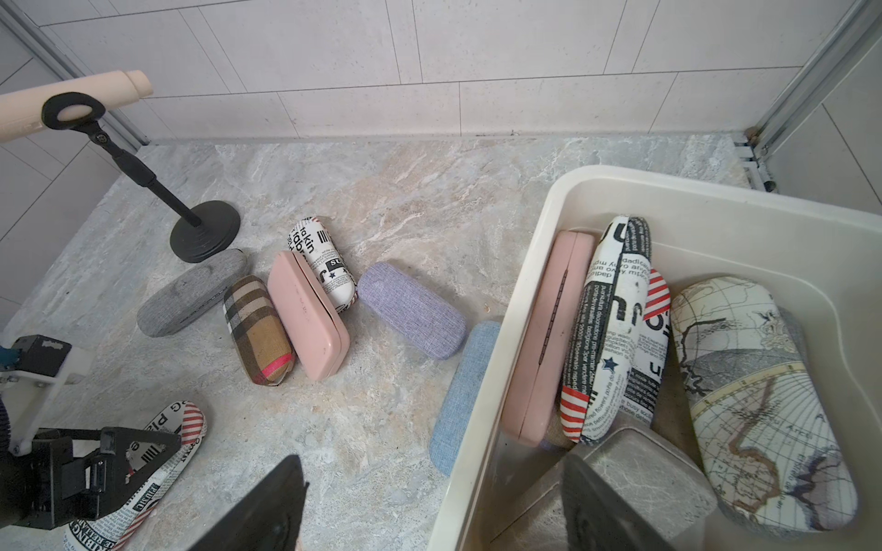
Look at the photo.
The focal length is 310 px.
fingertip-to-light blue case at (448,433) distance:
22.9 centimeters
